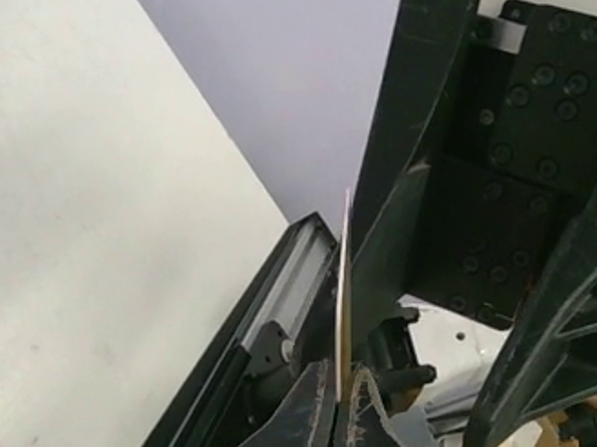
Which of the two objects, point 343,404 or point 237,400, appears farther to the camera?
point 237,400

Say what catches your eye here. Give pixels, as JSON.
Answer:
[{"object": "card", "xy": [343, 286]}]

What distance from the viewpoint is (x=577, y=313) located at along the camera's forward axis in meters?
0.192

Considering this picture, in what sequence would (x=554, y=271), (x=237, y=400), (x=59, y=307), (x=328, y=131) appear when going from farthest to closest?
(x=328, y=131)
(x=237, y=400)
(x=59, y=307)
(x=554, y=271)

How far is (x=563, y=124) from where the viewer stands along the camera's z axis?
0.207 m

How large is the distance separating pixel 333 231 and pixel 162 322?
1.112 feet

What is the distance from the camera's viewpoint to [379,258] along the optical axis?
20.7 centimetres

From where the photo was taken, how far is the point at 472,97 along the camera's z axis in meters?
0.221

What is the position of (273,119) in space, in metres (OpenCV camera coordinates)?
(-0.024, -0.109, 0.785)

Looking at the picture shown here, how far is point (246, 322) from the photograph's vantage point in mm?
617

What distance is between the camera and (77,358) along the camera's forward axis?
0.456 m

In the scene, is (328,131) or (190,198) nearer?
(190,198)

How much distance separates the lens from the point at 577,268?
17.3cm

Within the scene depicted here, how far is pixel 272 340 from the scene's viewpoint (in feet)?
2.023

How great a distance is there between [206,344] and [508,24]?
41.0cm

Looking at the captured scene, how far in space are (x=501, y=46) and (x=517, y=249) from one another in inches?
2.44

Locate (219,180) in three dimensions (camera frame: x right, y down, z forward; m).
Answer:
(-0.074, -0.039, 0.701)

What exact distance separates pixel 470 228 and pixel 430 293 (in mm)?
28
